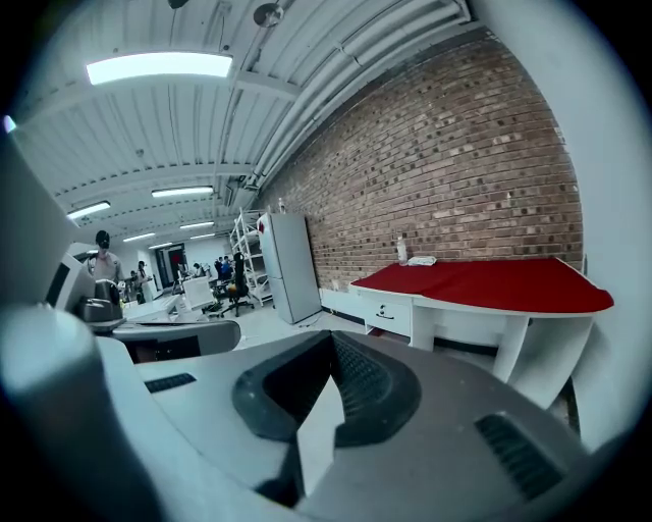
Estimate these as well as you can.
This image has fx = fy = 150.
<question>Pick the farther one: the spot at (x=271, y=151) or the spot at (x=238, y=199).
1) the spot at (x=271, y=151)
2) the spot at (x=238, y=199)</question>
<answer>2</answer>
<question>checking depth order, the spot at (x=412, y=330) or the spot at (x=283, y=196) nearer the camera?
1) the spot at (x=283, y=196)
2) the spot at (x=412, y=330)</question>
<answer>2</answer>
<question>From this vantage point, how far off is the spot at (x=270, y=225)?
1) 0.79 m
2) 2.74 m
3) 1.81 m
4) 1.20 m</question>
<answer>3</answer>
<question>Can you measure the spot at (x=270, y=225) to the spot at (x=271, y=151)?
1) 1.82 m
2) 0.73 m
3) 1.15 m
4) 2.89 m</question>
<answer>3</answer>
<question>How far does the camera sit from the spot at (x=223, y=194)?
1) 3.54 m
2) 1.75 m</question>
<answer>1</answer>
